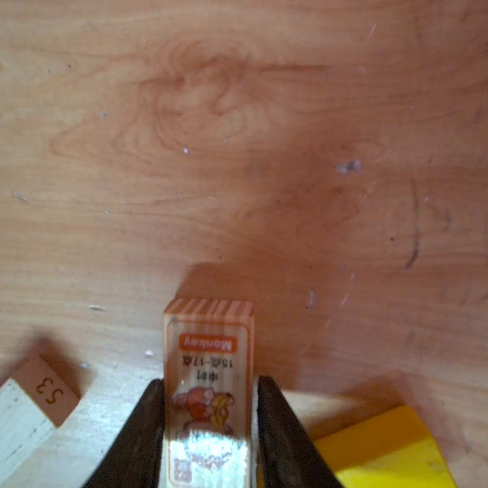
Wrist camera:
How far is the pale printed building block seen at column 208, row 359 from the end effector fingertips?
0.7 in
